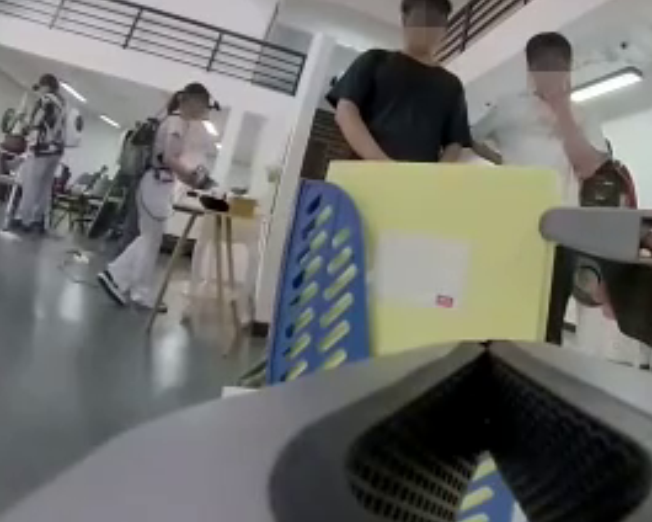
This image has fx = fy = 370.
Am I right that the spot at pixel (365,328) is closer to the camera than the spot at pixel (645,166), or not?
yes
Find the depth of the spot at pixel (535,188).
0.8 ft
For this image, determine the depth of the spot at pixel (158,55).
19.7 ft
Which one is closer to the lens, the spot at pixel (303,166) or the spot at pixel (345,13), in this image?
the spot at pixel (303,166)
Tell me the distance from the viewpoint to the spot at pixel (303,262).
1.3 ft
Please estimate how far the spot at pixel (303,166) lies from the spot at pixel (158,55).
17.1 ft
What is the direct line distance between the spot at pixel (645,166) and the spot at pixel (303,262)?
11.2 ft
